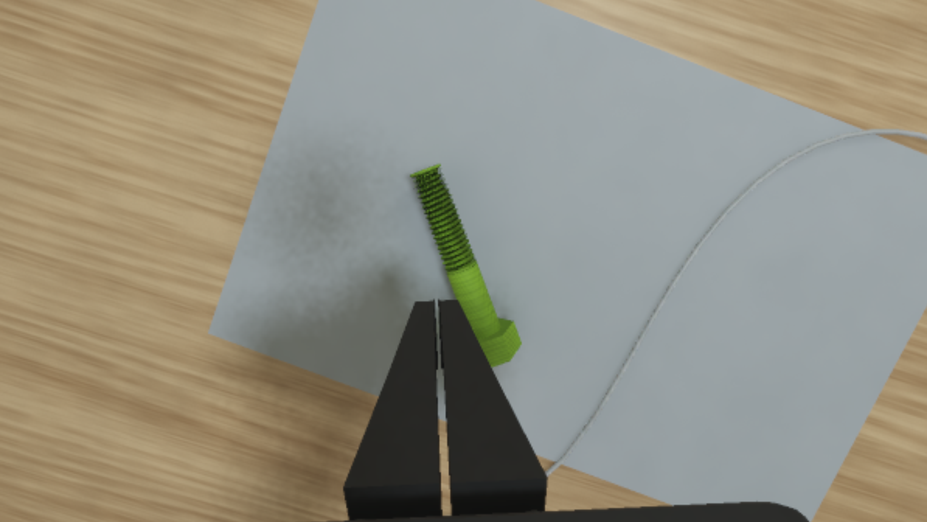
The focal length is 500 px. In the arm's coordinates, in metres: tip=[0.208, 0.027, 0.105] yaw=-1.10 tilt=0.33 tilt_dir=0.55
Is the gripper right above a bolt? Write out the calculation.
Bolt: at (465, 269)
Where the gripper would land: (439, 248)
Error right in the picture ≈ 0.015 m
Error up in the picture ≈ -0.009 m
Picture right, in the arm's axes = (cos(yaw), sin(yaw)) = (cos(-1.10), sin(-1.10)) = (0.454, -0.891)
Picture up, in the arm's axes = (-sin(yaw), cos(yaw)) = (0.891, 0.454)
Move = error right × picture right + error up × picture up = 0.015 × (0.454, -0.891) + (-0.009) × (0.891, 0.454) = (-0.001, -0.017) m
Goal = tip + move = (0.208, 0.027) + (-0.001, -0.017) = (0.207, 0.010) m
Length of the move = √((-0.001)² + (-0.017)²) = 0.017 m
Lined up (within 0.02 m)? 0.017 < 0.02, so yes
